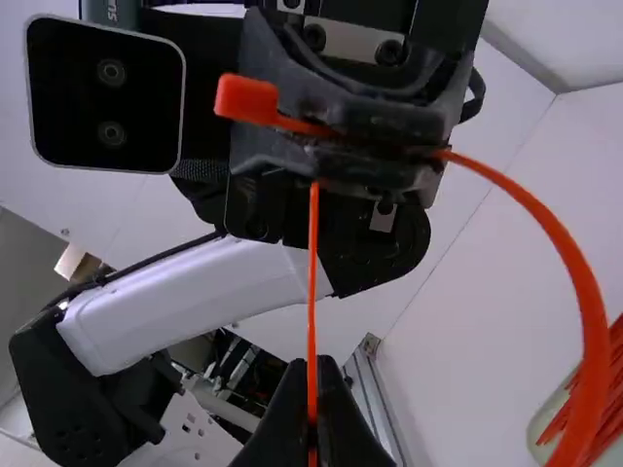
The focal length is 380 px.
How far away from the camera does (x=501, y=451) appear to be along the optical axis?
17.33 inches

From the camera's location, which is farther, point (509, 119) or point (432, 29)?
point (509, 119)

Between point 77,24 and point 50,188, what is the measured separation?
2.596 feet

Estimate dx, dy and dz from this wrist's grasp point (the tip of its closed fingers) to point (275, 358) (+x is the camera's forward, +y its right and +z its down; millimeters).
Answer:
(1791, -183, 561)

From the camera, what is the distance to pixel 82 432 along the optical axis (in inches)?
10.13

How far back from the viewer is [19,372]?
0.242m

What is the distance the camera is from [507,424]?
0.452 metres

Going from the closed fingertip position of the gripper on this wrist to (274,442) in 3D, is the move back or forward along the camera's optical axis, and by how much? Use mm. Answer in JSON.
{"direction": "back", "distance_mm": 38}

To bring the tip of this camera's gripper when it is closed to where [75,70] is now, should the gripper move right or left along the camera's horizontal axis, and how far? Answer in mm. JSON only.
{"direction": "left", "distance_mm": 68}

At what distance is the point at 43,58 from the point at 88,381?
219mm

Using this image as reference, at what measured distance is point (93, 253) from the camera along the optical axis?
0.783 m

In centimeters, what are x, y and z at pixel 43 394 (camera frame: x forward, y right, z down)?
(24.7, -17.6, 10.2)

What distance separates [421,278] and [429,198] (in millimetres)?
748

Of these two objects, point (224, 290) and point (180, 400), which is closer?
point (224, 290)

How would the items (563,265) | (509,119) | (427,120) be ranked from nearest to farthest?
(427,120) → (563,265) → (509,119)

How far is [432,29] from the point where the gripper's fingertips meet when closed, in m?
0.101

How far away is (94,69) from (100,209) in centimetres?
74.6

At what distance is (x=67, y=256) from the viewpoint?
2.724 m

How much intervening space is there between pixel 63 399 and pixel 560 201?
656mm

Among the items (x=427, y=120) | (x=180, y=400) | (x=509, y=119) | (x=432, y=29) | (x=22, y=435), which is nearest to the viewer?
(x=427, y=120)

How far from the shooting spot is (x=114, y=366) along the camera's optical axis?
25.4cm

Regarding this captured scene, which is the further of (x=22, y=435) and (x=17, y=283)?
(x=22, y=435)

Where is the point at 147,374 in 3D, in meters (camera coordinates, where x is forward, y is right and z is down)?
(0.303, -0.132, 0.109)

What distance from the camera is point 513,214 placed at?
2.179 feet

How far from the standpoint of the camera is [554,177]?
62.2 cm

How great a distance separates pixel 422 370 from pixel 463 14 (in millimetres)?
638

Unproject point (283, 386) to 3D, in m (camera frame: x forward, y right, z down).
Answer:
(0.075, -0.006, 0.029)
